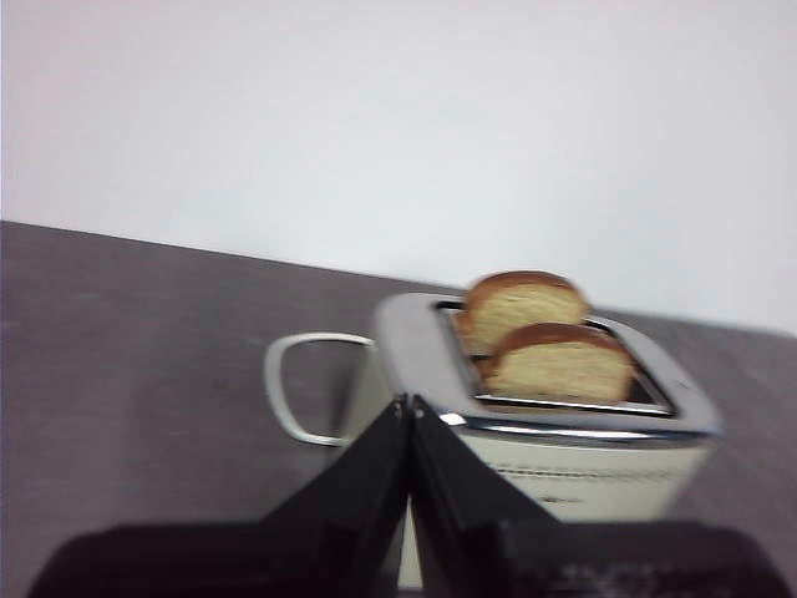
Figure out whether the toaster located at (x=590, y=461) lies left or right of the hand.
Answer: Right.
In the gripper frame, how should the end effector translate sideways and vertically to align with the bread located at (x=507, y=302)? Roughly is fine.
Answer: Right by 3 inches, down by 3 inches.
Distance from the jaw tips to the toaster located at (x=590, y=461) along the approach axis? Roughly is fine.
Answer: 8 inches.
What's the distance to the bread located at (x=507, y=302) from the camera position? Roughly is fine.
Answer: 17 inches.
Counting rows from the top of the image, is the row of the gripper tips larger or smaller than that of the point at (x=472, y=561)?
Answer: Smaller.
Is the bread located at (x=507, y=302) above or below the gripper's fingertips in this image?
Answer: Above.
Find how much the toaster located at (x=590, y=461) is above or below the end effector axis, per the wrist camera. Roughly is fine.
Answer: Down by 6 inches.
